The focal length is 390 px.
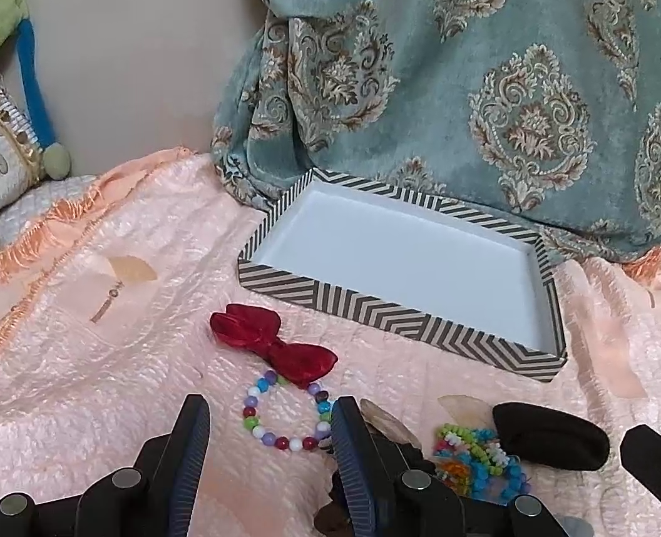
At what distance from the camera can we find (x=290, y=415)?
26.7cm

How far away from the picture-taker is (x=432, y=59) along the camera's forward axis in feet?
1.59

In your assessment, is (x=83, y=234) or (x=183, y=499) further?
(x=83, y=234)

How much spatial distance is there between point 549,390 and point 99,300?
45.8cm

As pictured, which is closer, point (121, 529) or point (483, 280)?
point (121, 529)

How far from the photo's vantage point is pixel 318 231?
466 millimetres

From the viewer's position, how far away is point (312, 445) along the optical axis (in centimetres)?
24.6

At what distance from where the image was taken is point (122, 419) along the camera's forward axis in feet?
0.72

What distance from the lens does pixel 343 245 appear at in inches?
17.72

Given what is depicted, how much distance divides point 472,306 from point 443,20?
1.300 feet

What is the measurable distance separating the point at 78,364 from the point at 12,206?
475 mm

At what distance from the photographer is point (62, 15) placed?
493mm

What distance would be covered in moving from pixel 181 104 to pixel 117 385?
0.52 meters

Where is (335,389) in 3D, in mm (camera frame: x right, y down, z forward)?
(6, 94, 294)

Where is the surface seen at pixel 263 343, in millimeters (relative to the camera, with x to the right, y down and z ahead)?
(-51, 58, 293)

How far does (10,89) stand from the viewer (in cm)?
52.7

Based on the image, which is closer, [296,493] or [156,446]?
[156,446]
